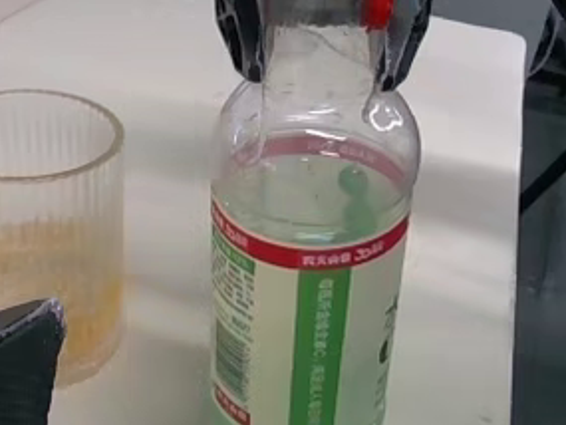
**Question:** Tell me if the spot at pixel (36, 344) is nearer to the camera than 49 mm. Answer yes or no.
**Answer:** no

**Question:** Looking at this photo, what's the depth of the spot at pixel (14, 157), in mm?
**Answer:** Depth: 300 mm.

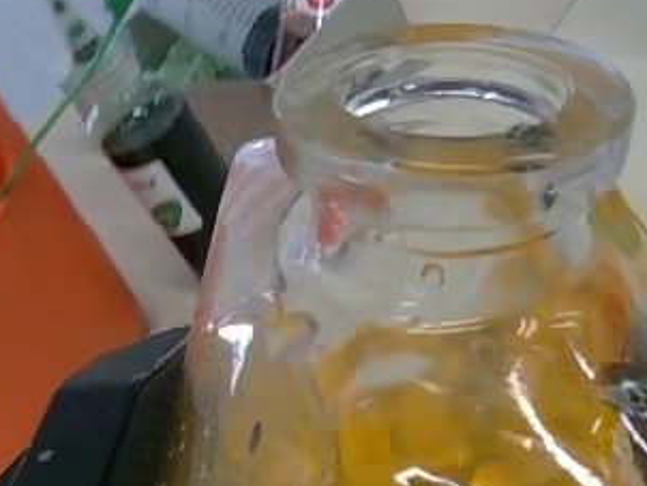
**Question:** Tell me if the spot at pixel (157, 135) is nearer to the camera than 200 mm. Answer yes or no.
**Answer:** no

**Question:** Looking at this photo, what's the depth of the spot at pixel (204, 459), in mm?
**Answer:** Depth: 73 mm.

